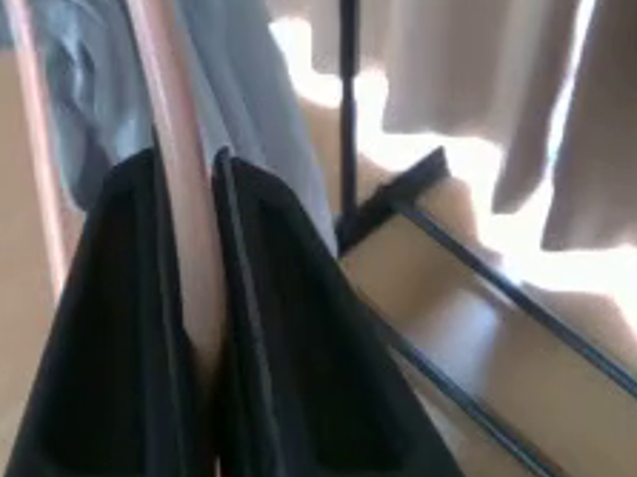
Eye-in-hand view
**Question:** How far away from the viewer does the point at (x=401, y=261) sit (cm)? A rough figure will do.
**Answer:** 128 cm

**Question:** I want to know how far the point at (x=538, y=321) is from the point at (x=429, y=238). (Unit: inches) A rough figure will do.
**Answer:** 7 in

